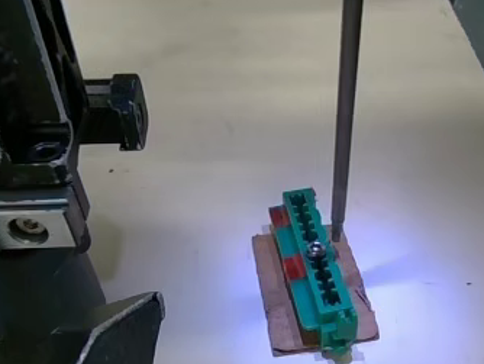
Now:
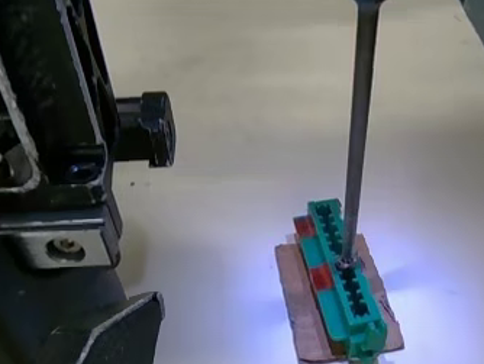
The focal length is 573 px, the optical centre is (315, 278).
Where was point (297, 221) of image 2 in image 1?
[273, 211]
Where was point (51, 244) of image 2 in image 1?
[13, 224]
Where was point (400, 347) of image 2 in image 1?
[374, 337]
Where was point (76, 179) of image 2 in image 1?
[39, 157]
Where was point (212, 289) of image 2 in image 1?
[189, 278]
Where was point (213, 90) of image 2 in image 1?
[196, 79]
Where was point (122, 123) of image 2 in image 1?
[90, 104]
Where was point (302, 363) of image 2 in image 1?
[275, 352]
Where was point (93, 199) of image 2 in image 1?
[57, 179]
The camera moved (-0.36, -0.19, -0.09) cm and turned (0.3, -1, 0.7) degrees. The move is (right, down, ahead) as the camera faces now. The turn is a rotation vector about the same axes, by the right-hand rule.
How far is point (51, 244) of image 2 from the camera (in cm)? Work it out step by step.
Same point in image 1: (13, 224)
Lens distortion: small
Without the rotation = (13, 224) rotated by (-0.3, 1, -0.7) degrees = (25, 231)
Disparity in x = 25 - 51 = -26 px
Pixels from centre = 25 - 315 = -290 px
Depth = (focal length * move right - pixels from centre * move ahead) / disparity = (573 * (-0.36) - (-290) * (-0.09)) / (-26) = (-206.28 - 26.1) / (-26) = -232.38 / (-26) = 8.9 cm
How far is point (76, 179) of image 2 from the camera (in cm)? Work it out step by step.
Same point in image 1: (39, 157)
Lens distortion: small
Without the rotation = (39, 157) rotated by (-0.3, 1, -0.7) degrees = (50, 164)
Disparity in x = 50 - 76 = -26 px
Pixels from centre = 50 - 315 = -265 px
Depth = (focal length * move right - pixels from centre * move ahead) / disparity = (573 * (-0.36) - (-265) * (-0.09)) / (-26) = (-206.28 - 23.85) / (-26) = -230.13 / (-26) = 8.9 cm
